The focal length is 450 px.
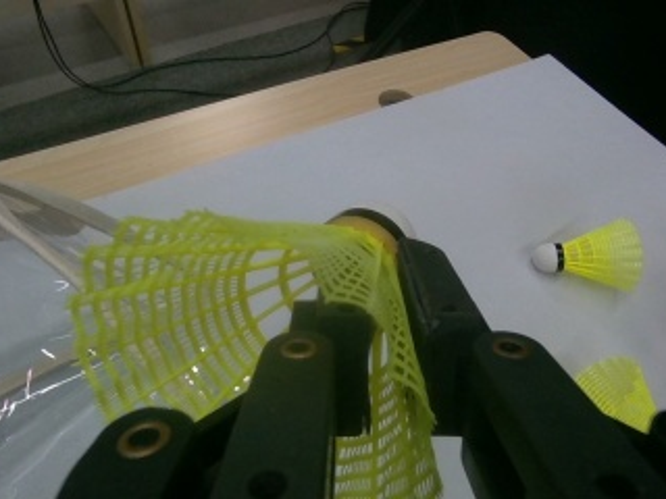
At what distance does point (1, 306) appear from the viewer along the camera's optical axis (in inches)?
13.40

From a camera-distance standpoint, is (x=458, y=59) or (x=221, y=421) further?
(x=458, y=59)

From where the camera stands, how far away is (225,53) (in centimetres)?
163.5

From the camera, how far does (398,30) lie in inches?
60.65

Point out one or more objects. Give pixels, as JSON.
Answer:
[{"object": "yellow shuttlecock", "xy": [238, 312]}]

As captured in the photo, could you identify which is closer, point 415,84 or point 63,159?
point 63,159

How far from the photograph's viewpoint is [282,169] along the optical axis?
0.451 m

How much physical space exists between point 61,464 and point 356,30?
1.879 meters

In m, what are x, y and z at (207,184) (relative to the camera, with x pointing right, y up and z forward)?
(-0.120, 0.062, 0.430)

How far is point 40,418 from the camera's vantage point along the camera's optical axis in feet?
0.994

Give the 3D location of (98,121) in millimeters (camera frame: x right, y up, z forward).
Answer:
(-714, 391, 1374)

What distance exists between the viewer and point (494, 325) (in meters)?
0.384

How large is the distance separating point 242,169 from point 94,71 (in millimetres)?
1359

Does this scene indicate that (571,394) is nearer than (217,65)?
Yes

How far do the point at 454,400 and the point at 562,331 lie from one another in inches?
14.27

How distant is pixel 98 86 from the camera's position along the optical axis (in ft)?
4.774

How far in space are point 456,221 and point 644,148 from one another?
286 millimetres

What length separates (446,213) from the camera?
0.447 metres
